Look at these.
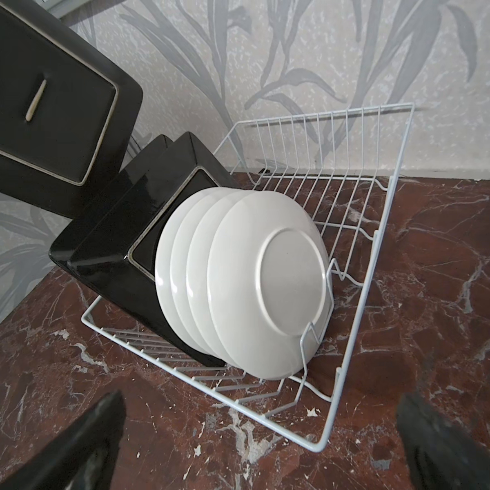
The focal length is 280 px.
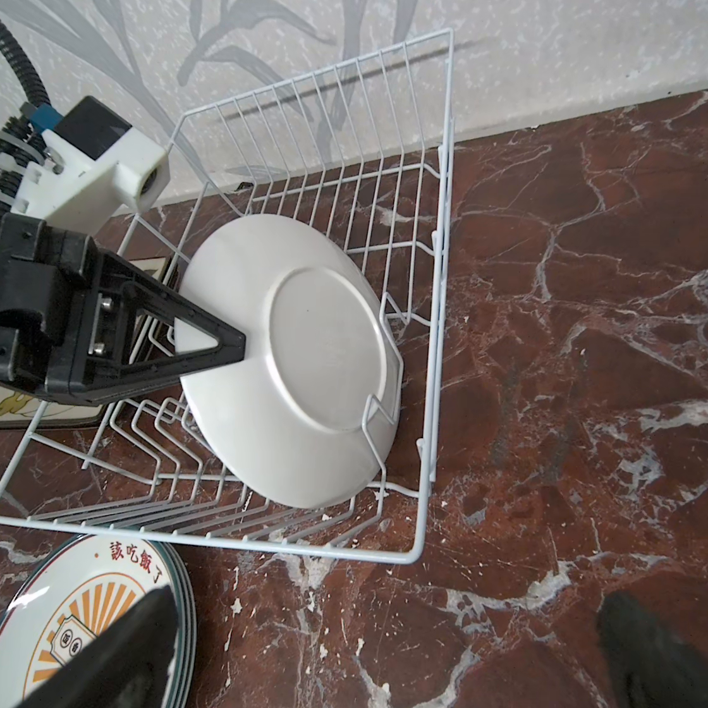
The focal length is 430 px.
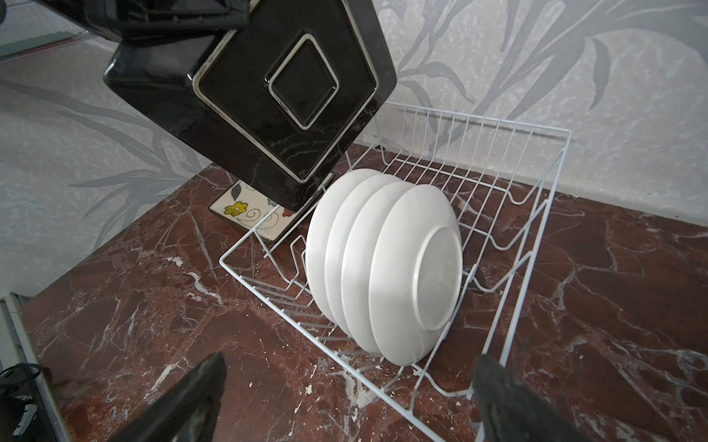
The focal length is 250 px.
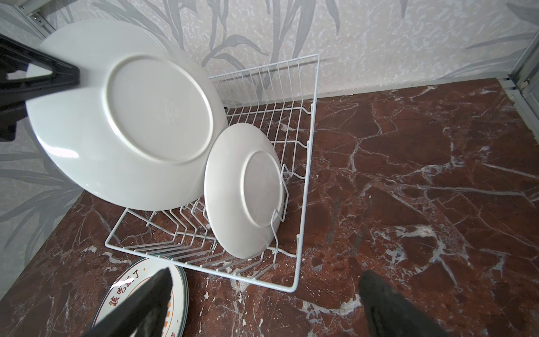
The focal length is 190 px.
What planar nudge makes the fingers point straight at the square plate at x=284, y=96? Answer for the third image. Translate 2.0 in left and 3.2 in up.
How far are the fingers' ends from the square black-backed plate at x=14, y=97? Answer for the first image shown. About 14.7 in straight-line.
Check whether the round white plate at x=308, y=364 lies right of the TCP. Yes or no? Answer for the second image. no
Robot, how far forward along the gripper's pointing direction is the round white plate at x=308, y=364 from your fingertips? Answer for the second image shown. Around 7.5 in forward.
